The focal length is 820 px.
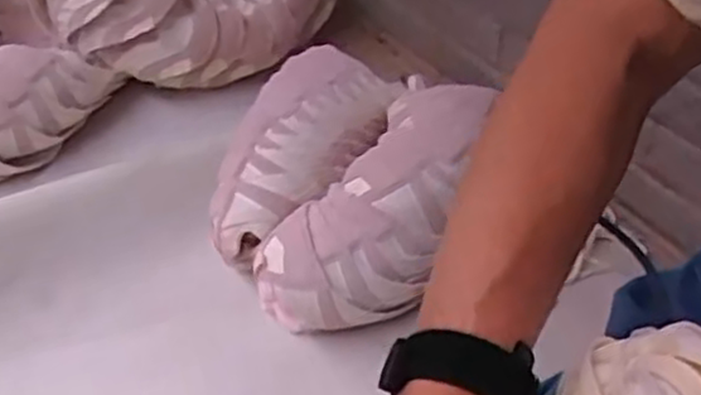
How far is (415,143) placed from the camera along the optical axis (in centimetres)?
86.2

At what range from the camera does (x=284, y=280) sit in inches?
31.59

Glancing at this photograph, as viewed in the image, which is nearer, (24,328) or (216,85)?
(24,328)

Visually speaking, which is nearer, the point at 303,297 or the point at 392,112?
the point at 303,297

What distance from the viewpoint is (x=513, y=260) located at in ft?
1.060

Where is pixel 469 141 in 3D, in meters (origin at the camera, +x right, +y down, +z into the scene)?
(0.123, -0.058, 0.852)

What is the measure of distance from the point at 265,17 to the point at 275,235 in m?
0.450

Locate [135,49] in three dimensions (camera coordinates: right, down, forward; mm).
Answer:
(-296, -203, 1130)

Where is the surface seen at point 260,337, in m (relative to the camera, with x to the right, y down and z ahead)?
(-0.097, 0.151, 0.891)

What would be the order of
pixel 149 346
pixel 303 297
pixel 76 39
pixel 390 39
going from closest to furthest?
pixel 303 297 → pixel 149 346 → pixel 76 39 → pixel 390 39

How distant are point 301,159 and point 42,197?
1.026 feet

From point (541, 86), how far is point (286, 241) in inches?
20.05

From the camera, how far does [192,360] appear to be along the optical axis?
34.40 inches

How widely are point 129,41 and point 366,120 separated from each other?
0.388m

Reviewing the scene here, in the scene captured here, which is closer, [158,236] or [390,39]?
[158,236]

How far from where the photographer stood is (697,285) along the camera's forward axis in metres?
0.418

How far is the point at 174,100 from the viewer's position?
3.915 feet

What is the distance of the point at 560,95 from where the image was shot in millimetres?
338

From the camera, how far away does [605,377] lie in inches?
13.74

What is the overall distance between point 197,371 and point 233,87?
484mm

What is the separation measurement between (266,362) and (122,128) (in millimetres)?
449

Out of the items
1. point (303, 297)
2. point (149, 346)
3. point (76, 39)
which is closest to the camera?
point (303, 297)

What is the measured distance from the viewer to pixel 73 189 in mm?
967
